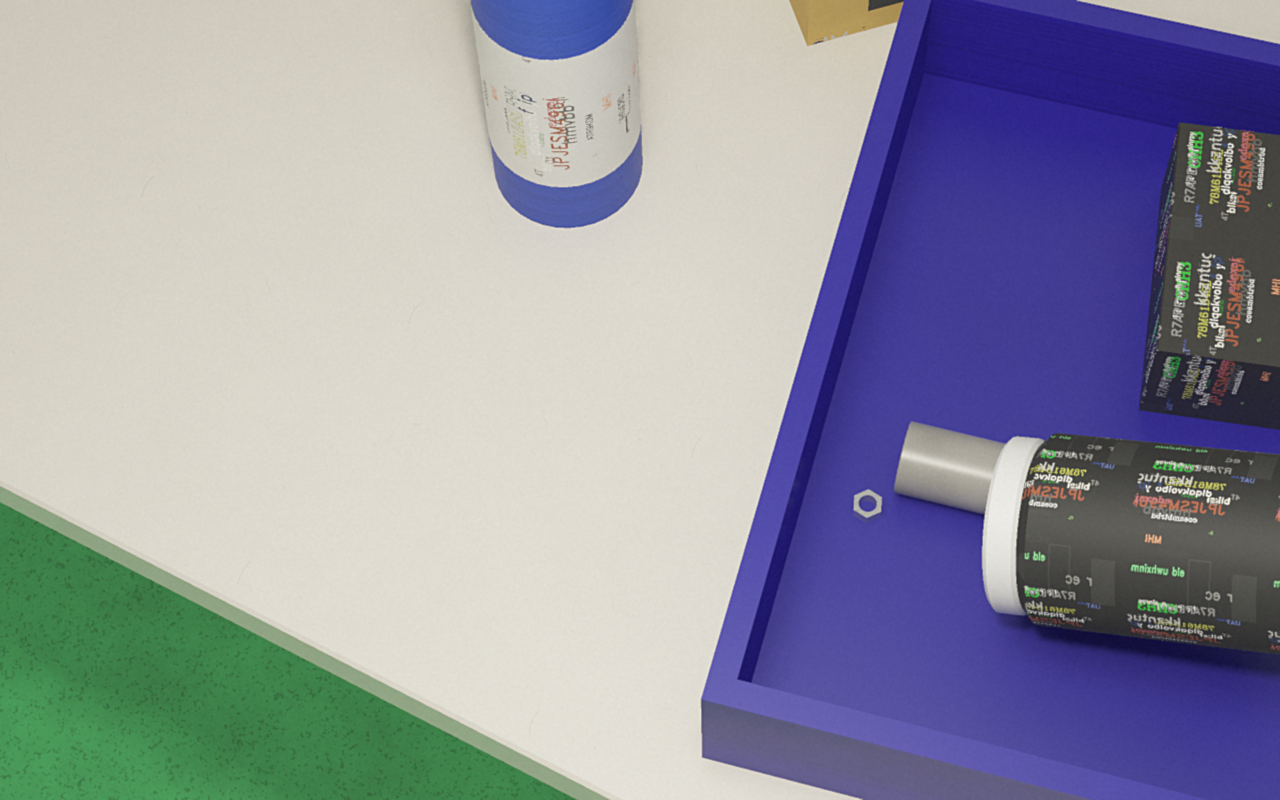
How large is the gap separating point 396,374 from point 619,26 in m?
0.21

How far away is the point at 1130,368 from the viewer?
1346 mm

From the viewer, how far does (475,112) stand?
1.43m

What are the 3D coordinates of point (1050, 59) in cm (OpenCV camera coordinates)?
(20.5, -17.0, 138.5)

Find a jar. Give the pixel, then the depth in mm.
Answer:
(1137, 539), 1183 mm

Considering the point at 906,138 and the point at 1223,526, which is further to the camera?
the point at 906,138

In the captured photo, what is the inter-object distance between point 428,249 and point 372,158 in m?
0.06

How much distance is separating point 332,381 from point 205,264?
95mm

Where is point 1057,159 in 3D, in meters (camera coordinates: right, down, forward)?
(0.211, -0.122, 1.401)

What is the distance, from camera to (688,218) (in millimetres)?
1394

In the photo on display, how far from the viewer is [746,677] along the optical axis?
124.5 centimetres

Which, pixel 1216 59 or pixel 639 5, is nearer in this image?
pixel 1216 59

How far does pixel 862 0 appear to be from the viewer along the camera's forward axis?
1416mm

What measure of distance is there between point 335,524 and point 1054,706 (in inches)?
13.74

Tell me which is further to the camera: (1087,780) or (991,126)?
(991,126)

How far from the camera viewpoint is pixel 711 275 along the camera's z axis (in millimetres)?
1379

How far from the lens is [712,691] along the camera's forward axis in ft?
3.93

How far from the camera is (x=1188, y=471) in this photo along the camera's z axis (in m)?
1.19
